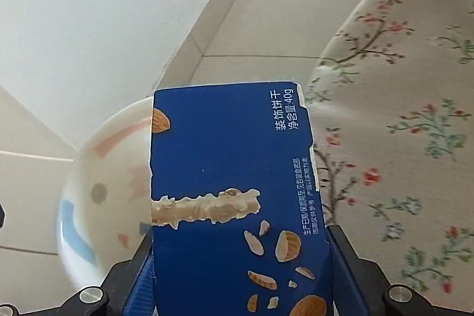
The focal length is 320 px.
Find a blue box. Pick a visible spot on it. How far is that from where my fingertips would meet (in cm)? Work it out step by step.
Where the fingertips would meet: pixel (248, 239), depth ≈ 12.9 cm
Blue box: pixel (233, 166), depth ≈ 10.9 cm
Ahead = object depth - fingertip depth = 10.9 - 12.9 = -2.0 cm
Right of the fingertips ≈ -0.5 cm
Down from the fingertips ≈ -3.1 cm
Straight-line distance = √(ahead² + right² + down²) = √((-2.0)² + (-0.5)² + (-3.1)²) = 3.7 cm
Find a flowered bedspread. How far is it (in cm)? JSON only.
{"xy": [425, 45], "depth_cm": 19.5}
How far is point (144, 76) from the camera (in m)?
0.630
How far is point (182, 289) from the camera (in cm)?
9.6
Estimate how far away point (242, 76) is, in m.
0.710
